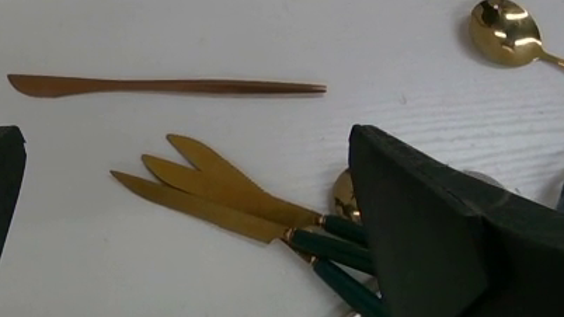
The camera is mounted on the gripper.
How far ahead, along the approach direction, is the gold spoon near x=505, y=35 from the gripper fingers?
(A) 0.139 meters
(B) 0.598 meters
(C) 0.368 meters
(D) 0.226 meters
(A) 0.139 meters

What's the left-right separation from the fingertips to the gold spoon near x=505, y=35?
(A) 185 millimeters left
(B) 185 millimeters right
(B) 185 millimeters right

